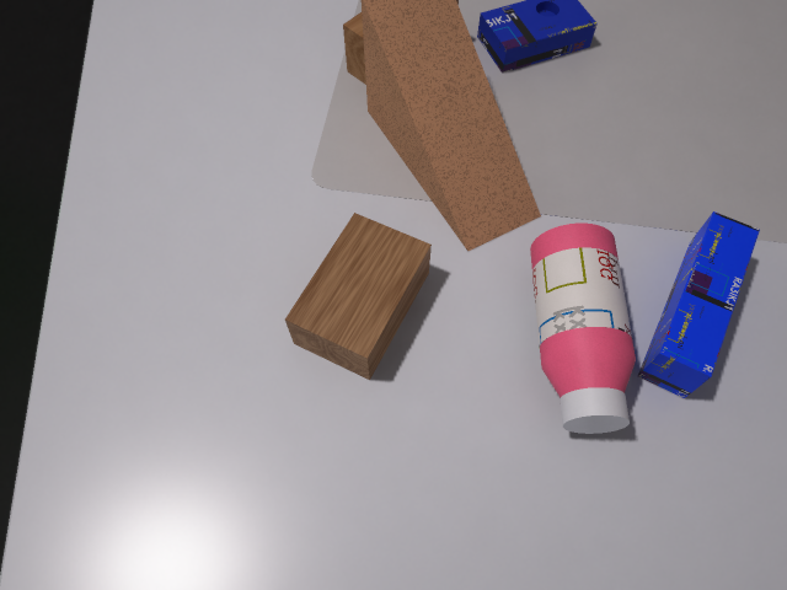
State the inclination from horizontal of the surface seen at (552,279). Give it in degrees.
49
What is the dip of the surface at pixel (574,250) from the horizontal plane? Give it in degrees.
15
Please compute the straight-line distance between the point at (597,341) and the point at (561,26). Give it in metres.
0.248
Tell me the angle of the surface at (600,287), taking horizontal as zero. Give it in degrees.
11
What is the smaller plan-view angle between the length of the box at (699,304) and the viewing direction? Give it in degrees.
30
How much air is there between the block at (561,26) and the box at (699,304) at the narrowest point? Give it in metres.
0.168
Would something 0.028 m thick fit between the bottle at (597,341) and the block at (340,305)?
yes
